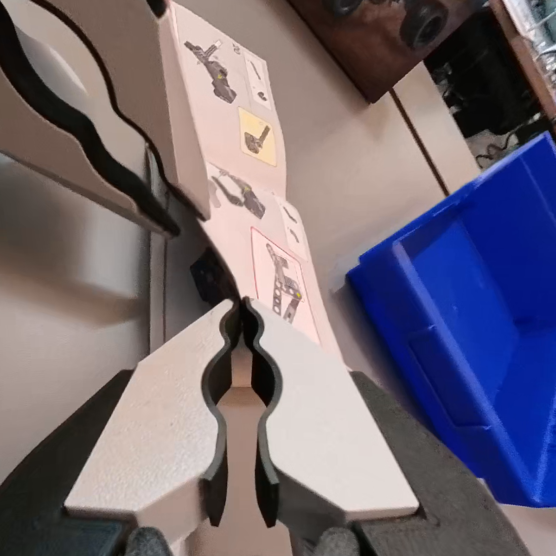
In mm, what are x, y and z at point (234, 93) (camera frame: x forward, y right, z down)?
(287, -33, -126)

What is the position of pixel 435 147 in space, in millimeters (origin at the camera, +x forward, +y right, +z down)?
(530, 195, -157)

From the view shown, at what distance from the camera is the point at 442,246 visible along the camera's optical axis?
0.422 m

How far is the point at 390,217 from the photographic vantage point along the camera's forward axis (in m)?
0.380

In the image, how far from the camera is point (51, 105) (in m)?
0.119

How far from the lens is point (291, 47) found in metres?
0.378

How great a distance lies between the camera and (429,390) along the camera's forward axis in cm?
26.6

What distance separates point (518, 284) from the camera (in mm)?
472

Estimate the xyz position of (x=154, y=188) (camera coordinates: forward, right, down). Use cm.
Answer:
(20.2, -6.7, -4.5)

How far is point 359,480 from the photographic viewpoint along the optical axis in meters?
0.065

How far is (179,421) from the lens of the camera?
74 millimetres

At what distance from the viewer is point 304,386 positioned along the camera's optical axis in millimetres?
88

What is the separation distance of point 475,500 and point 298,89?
353mm
